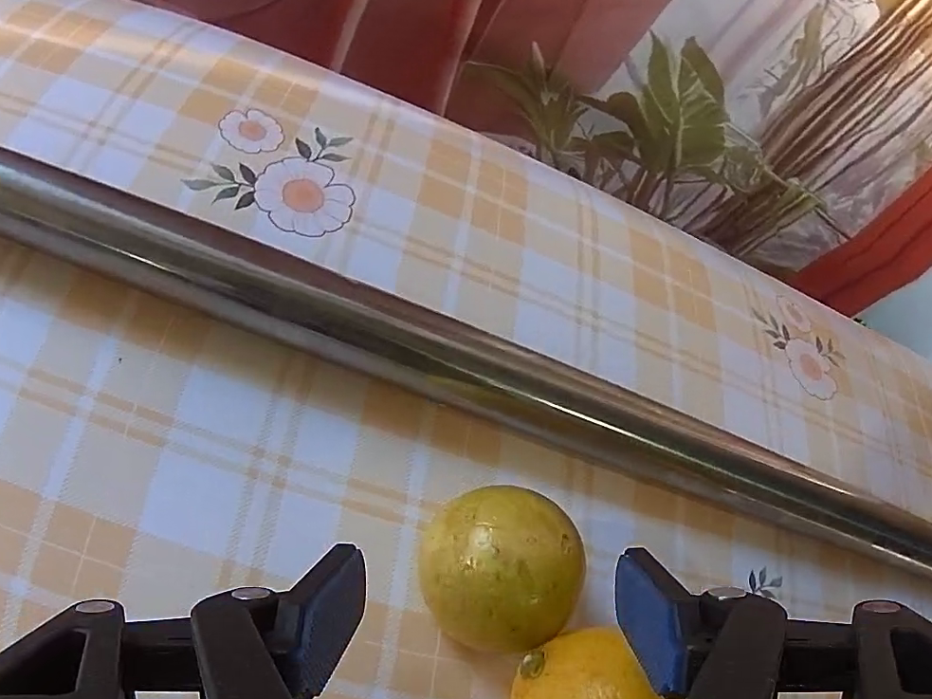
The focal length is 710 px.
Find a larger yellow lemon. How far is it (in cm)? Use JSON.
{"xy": [499, 558], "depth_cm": 18.2}
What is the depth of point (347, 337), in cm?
21.2
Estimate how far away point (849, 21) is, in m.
0.461
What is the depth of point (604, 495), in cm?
25.3
